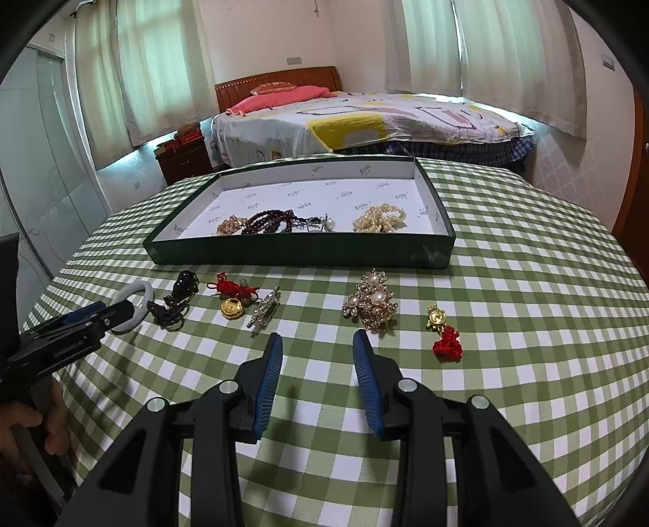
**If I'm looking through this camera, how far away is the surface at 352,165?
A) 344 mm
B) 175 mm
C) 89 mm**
A) 344 mm

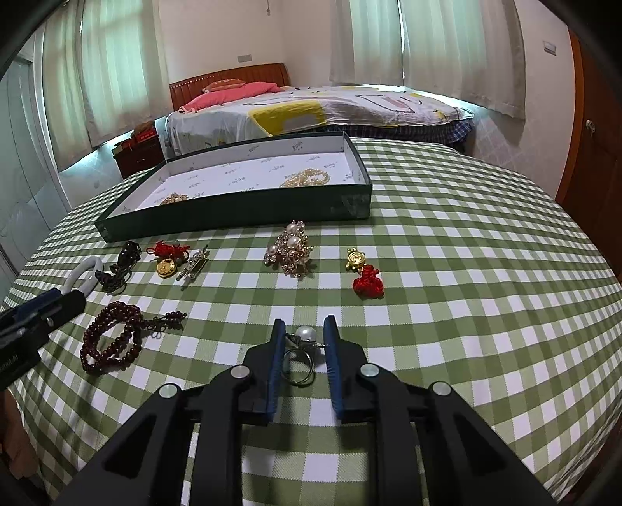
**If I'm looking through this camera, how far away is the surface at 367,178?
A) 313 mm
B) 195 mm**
B) 195 mm

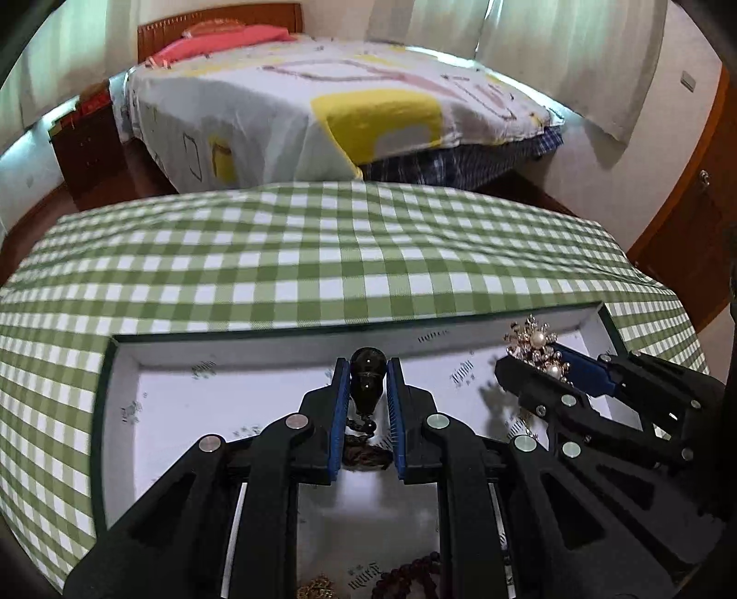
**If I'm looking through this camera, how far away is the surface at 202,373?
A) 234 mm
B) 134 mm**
B) 134 mm

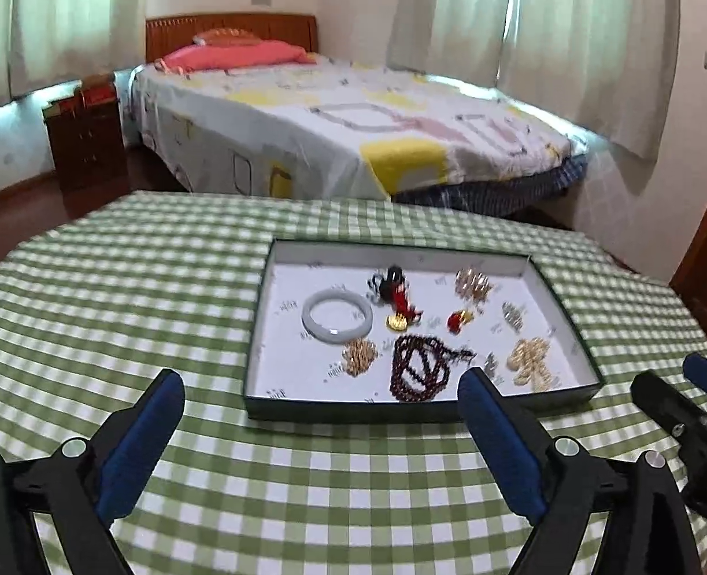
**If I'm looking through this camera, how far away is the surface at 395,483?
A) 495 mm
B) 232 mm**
B) 232 mm

